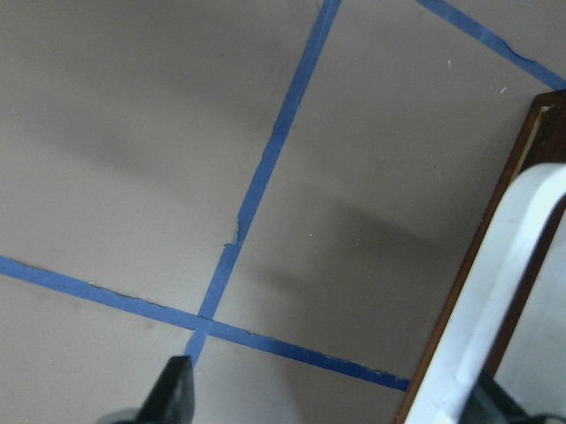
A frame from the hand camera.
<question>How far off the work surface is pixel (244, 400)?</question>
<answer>around 0.0 cm</answer>
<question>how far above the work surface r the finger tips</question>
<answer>around 10.8 cm</answer>
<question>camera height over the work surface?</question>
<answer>around 24.9 cm</answer>
